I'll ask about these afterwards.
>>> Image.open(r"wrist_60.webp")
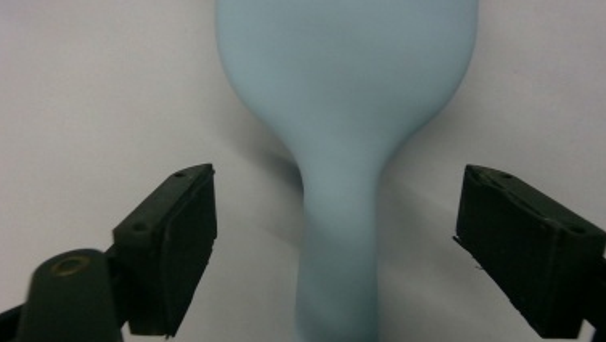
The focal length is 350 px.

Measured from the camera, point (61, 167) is 5 in away.
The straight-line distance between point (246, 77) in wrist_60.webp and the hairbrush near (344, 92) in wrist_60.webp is 1 in.
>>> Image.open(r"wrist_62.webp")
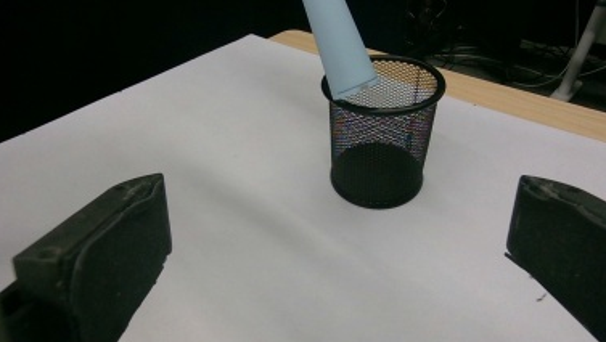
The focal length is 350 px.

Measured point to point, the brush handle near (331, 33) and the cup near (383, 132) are 3 in apart.
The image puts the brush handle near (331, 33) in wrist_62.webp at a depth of 9 in.
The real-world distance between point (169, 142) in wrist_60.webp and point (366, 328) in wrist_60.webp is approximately 4 in.
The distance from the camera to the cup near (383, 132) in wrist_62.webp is 9 in.
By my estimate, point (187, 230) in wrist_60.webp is 3 in from the camera.
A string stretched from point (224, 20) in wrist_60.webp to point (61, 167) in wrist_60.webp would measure 3 in.
